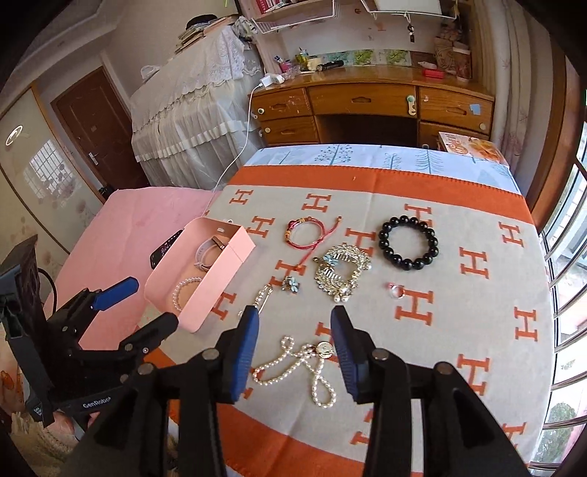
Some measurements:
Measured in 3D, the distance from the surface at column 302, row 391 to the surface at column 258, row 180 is 16.5 inches.
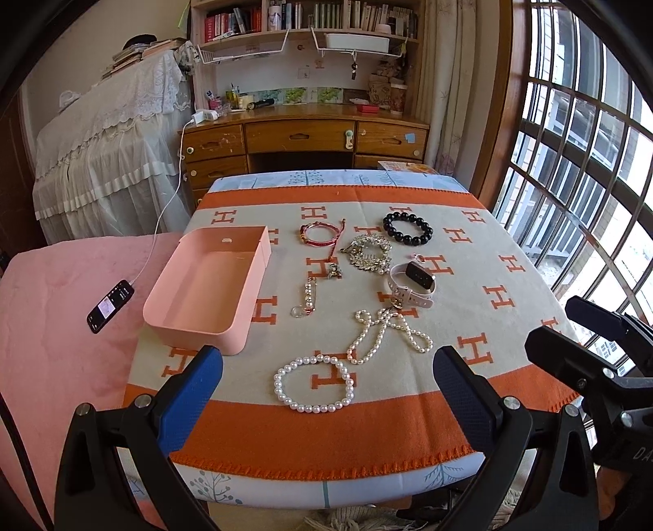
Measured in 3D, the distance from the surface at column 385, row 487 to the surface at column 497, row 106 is 43.8 inches.
